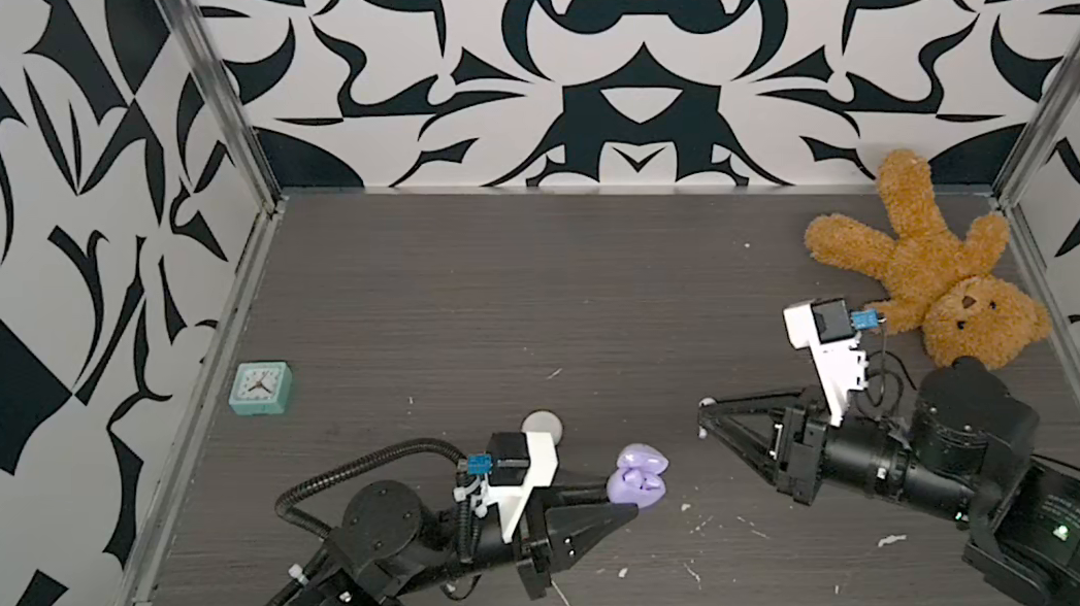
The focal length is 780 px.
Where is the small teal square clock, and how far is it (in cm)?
(264, 386), 99.0 cm
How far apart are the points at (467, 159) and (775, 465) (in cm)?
81.2
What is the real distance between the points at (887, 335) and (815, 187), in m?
0.317
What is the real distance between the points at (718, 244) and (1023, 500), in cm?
71.0
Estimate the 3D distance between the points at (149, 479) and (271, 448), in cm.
15.9
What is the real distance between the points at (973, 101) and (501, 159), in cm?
71.8
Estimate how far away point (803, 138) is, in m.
1.232
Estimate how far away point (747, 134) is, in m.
1.212
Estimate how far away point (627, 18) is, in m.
1.064
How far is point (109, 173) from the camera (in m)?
0.890
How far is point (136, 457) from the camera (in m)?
0.947
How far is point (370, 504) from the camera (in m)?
0.563
